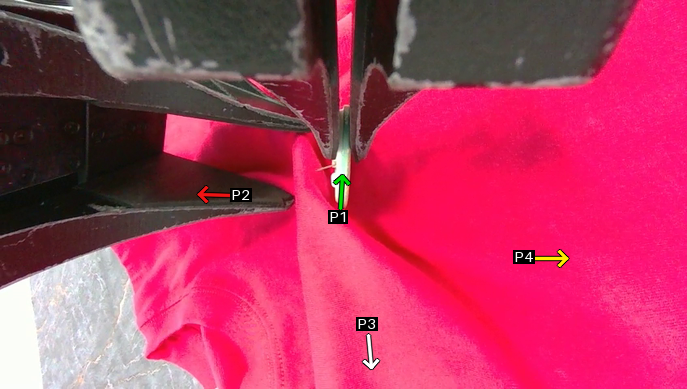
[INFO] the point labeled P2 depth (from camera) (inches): 5.9
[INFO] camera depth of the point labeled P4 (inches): 4.6
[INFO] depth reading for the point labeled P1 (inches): 5.3
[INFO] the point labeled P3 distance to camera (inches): 5.4
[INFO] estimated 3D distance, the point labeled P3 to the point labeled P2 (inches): 4.0
